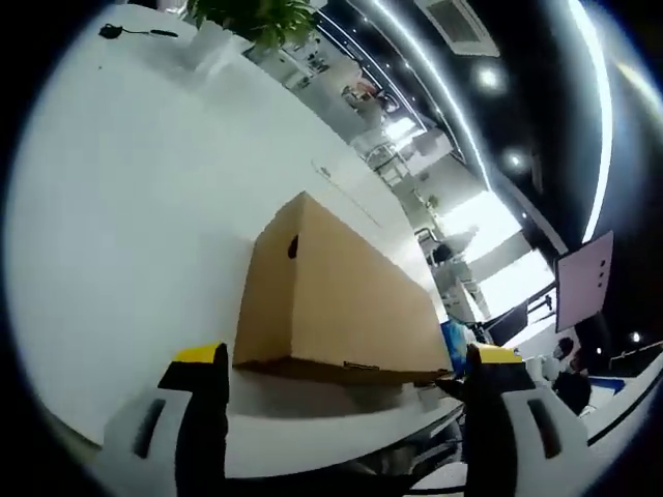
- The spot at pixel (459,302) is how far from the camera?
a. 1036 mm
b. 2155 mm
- b
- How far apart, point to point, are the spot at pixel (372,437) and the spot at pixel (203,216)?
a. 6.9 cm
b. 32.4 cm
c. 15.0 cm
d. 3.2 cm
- b
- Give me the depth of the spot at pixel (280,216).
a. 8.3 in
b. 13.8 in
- a
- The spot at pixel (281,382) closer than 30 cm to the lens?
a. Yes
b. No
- a
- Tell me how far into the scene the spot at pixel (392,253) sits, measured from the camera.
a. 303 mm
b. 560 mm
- b
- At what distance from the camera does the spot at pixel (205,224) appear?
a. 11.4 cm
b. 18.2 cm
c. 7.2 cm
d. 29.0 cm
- b
